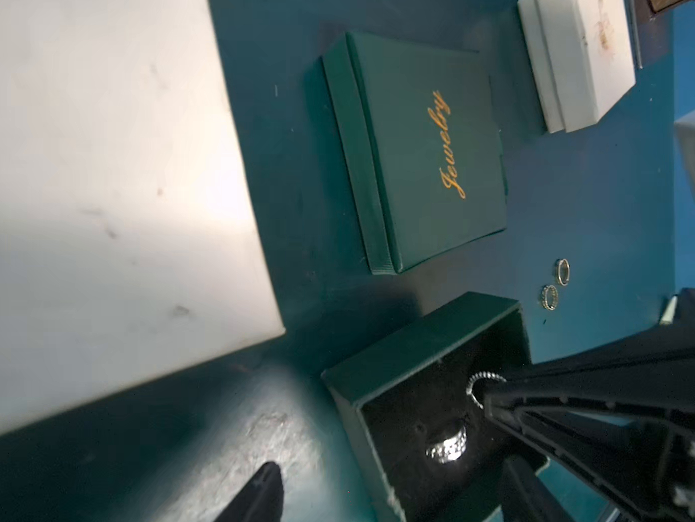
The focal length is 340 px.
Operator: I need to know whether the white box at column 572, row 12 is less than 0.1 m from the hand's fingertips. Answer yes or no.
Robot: No.
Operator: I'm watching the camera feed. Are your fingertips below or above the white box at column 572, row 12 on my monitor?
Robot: Below.
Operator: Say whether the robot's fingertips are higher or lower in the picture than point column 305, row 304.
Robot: Lower.
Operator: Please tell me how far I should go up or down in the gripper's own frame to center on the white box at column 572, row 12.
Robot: 0.122 m up.
